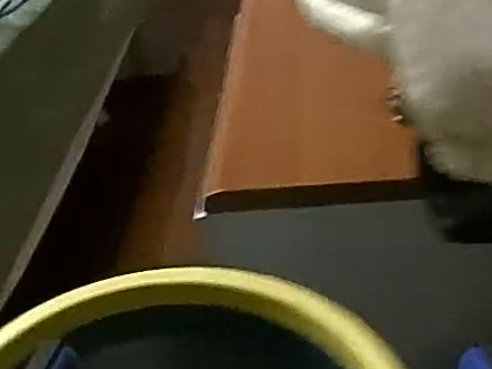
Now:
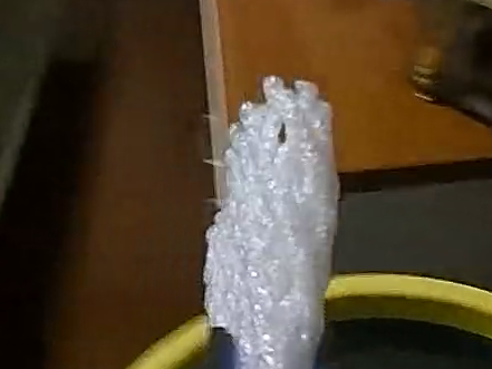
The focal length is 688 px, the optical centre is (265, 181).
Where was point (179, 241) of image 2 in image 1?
hidden
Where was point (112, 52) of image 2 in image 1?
[189, 70]
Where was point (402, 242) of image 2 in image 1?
[362, 254]
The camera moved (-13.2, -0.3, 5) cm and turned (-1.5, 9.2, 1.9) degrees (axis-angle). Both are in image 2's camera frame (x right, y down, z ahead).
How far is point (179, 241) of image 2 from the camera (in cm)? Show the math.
In image 1: hidden, so can't triangulate
Depth by eye ~ 140.8 cm
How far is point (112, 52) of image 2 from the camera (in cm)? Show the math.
In image 1: (189, 70)
Lens distortion: too large to triangulate
Depth by eye ~ 210.1 cm
